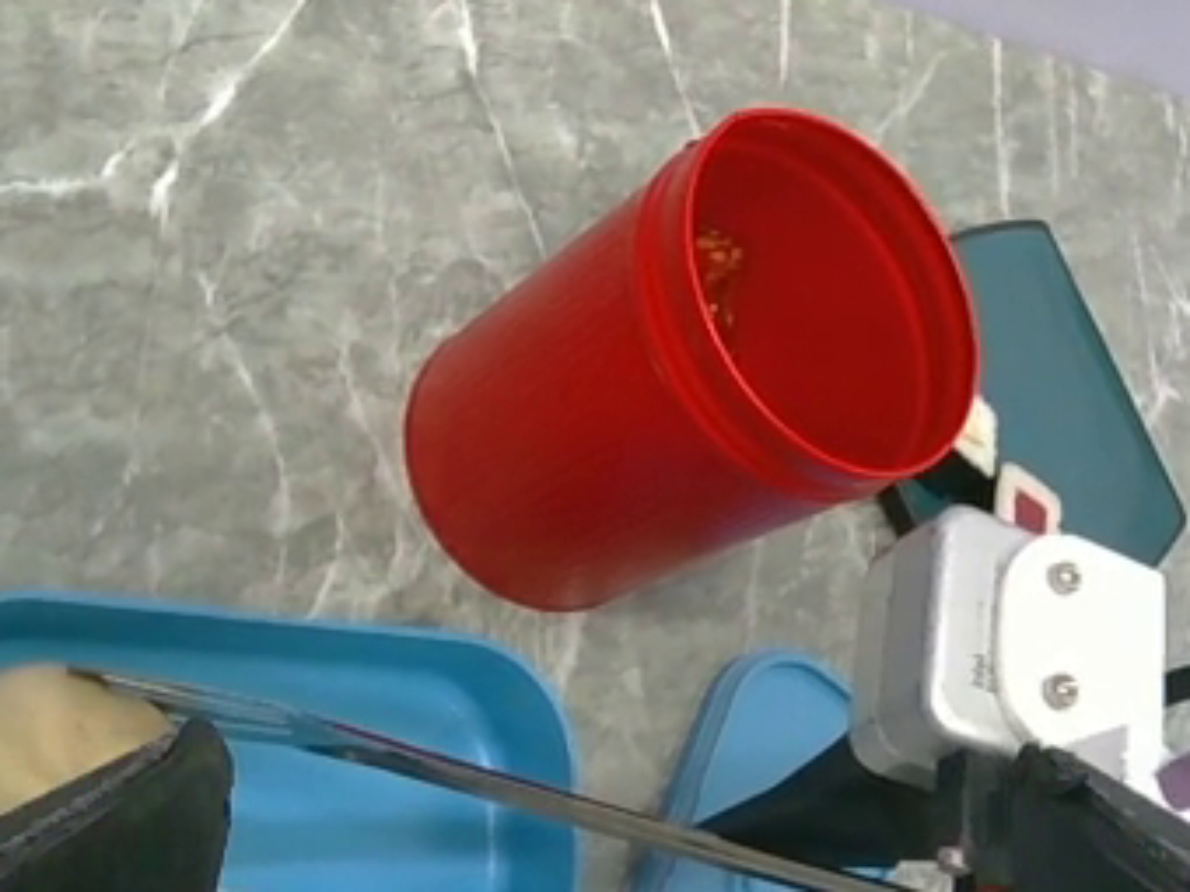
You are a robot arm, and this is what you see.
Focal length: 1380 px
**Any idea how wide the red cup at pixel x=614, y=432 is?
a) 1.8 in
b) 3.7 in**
b)

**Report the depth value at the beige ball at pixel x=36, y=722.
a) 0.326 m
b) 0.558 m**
a)

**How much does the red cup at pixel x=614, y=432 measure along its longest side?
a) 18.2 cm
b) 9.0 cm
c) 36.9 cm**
a)

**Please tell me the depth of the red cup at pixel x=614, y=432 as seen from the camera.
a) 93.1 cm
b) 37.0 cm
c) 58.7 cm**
b)

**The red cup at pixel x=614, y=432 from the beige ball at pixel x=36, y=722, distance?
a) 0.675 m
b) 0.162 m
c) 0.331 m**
b)

